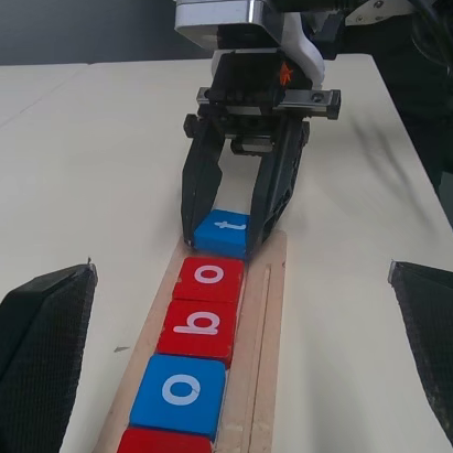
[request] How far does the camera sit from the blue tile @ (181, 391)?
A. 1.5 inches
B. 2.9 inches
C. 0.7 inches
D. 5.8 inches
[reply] D
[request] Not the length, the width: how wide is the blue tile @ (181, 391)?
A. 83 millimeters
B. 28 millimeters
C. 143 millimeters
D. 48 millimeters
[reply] B
